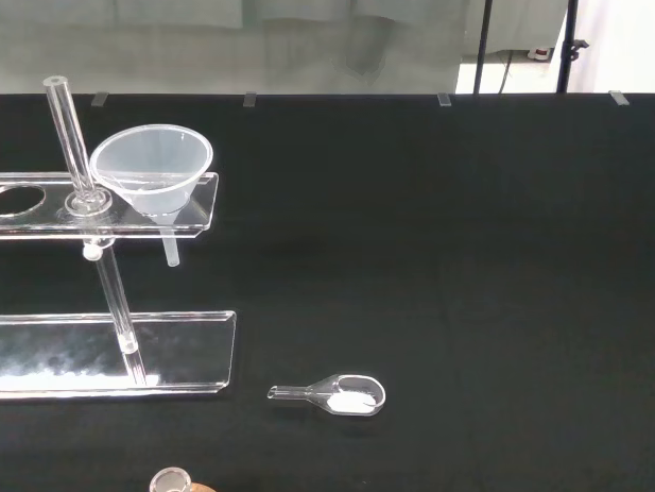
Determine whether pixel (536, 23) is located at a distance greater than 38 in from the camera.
Yes.
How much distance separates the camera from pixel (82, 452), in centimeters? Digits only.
55.4
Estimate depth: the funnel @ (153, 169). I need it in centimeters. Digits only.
53.2
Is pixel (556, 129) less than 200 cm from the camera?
Yes.
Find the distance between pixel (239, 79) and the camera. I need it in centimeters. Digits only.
146.6
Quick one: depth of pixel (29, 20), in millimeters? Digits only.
1356
